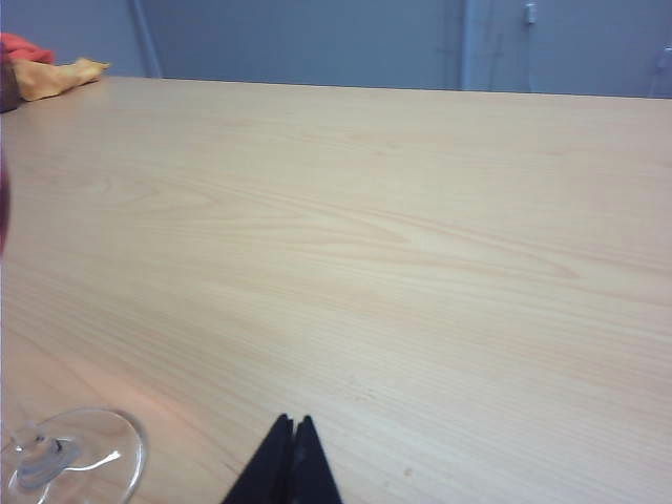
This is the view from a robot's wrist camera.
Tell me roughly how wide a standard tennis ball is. A standard tennis ball is about 6.7 centimetres in diameter.
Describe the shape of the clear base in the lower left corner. It is a flat, round disc with a stem rising from it.
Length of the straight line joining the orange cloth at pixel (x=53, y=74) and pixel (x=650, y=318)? That's roughly 0.964 metres.
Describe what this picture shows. A mostly empty light wood tabletop with the base of a clear stemmed glass at the lower left, dark gripper tips at the bottom, some red and yellowish items at the far left, and a blue-grey wall behind.
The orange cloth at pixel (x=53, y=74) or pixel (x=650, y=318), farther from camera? The orange cloth at pixel (x=53, y=74), by depth.
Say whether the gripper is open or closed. Closed, or nearly so.
